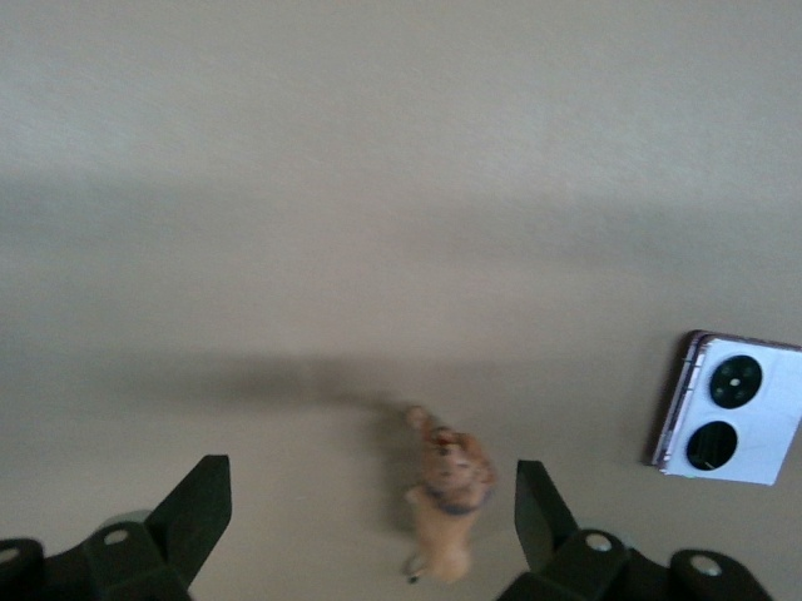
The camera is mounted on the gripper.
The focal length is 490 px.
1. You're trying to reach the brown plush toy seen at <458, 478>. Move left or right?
Right.
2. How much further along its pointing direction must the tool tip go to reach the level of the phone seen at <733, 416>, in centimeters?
It's 10.8 centimeters.
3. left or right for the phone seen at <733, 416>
right
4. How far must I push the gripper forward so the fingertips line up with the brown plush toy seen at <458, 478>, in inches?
About 1.3 inches.
